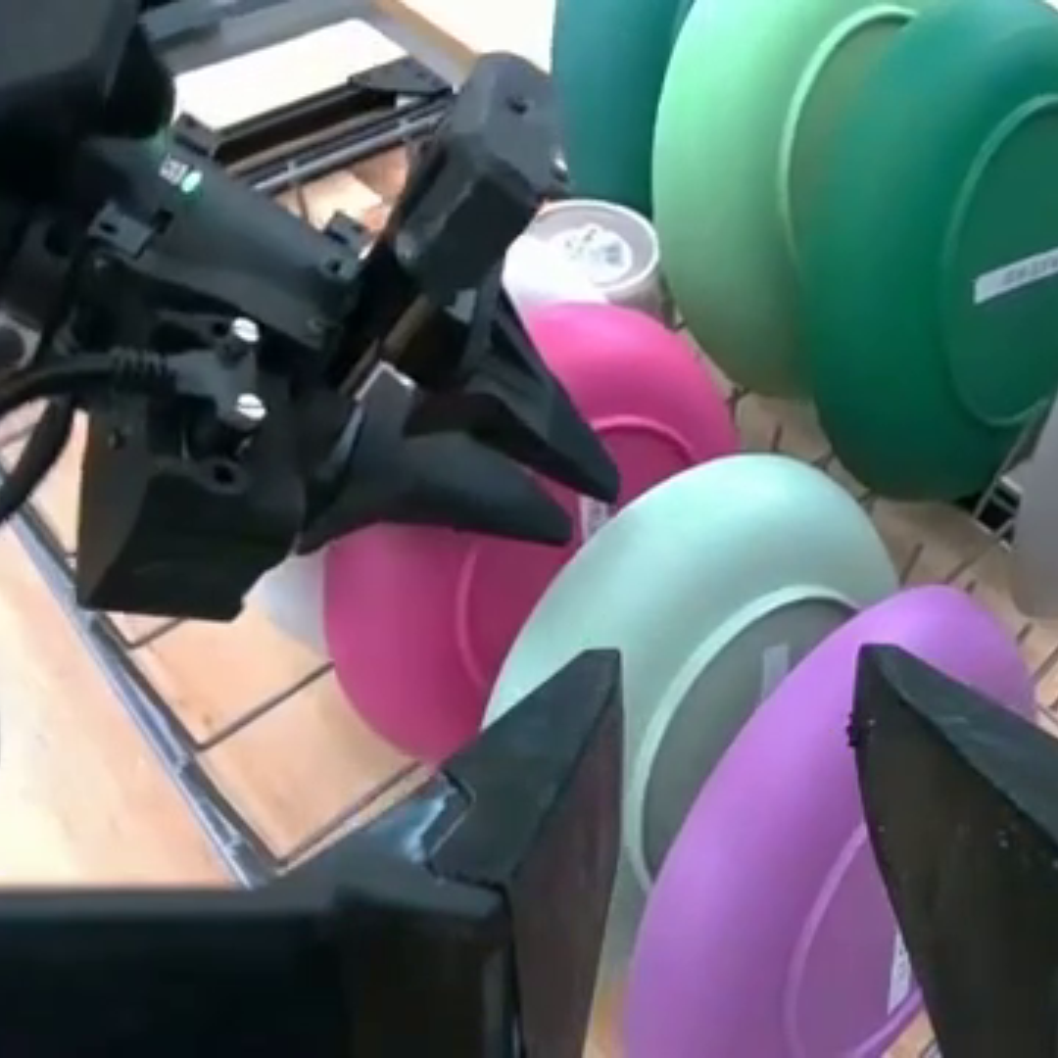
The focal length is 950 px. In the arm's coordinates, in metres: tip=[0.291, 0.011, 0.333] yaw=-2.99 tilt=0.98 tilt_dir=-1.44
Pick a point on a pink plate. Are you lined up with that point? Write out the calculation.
Pink plate: pixel (433, 589)
Where the gripper would land if lowered vertically: (663, 1048)
Offset right in the image ≈ -0.081 m
Offset up in the image ≈ 0.112 m
Image right, in the arm's axes = (cos(yaw), sin(yaw)) = (cos(-2.99), sin(-2.99)) = (-0.989, -0.151)
Image up, in the arm's axes = (-sin(yaw), cos(yaw)) = (0.151, -0.989)
Move = offset right × image right + offset up × image up = -0.081 × (-0.989, -0.151) + 0.112 × (0.151, -0.989) = (0.097, -0.099) m
Target = tip + move = (0.291, 0.011) + (0.097, -0.099) = (0.388, -0.088) m
Distance to move = √(0.097² + (-0.099)²) = 0.139 m
Lined up (within 0.02 m)? 0.139 ≥ 0.02, so no
